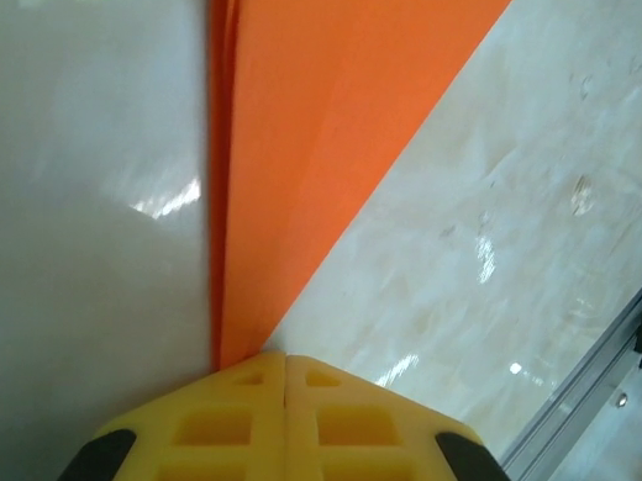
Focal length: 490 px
How far do I shift left or right to line up with the part-folded orange paper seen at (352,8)? Reply in plain English. Approximately 1.0 centimetres to the right.
Point the gripper at the part-folded orange paper: going by the camera picture, up or down? Reply in plain English. Head up to aim at the part-folded orange paper.
In this picture, how far from the camera is the part-folded orange paper? Reply in plain English. About 7.8 centimetres from the camera.
